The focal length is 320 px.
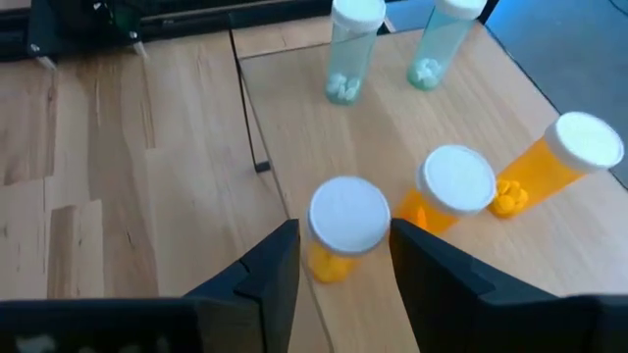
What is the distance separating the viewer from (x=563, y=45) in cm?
188.4

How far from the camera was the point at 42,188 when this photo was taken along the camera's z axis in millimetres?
313

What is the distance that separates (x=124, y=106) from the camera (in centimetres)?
37.0

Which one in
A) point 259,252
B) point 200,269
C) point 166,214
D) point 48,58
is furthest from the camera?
point 48,58

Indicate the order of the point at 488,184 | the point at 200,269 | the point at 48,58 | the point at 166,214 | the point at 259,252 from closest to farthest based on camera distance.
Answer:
the point at 259,252
the point at 488,184
the point at 200,269
the point at 166,214
the point at 48,58

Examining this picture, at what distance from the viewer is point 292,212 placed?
0.17 metres

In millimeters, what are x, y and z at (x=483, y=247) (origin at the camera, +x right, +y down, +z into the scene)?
(86, 37, 167)

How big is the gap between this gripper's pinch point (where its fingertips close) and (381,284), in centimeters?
5.8

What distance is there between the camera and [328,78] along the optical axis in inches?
7.91

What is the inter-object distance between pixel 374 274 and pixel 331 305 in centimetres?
2.6

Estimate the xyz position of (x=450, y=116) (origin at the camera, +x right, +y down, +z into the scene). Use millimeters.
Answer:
(86, -40, 208)

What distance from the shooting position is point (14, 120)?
1.139 feet

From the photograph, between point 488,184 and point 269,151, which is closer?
point 488,184

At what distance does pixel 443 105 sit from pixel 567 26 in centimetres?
247.4

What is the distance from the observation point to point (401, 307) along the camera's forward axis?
14.8cm

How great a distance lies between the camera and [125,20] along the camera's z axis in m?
0.40

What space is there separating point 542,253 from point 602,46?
2513mm

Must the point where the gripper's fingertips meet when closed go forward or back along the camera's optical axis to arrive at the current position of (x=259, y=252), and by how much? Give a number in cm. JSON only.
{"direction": "back", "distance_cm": 3.0}

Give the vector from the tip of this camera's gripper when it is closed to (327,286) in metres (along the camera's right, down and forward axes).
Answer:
(-0.007, 0.034, 0.041)

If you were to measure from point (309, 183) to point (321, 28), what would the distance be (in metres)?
0.37

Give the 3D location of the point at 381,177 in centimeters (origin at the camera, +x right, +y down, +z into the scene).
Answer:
(3.5, 0.1, 18.1)

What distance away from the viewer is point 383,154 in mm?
189

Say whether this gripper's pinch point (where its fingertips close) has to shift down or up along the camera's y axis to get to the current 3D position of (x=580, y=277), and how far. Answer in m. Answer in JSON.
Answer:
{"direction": "down", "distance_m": 0.035}

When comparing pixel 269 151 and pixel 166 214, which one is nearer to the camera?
pixel 269 151

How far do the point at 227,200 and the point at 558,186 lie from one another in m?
0.27

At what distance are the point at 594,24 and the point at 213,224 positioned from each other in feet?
8.94
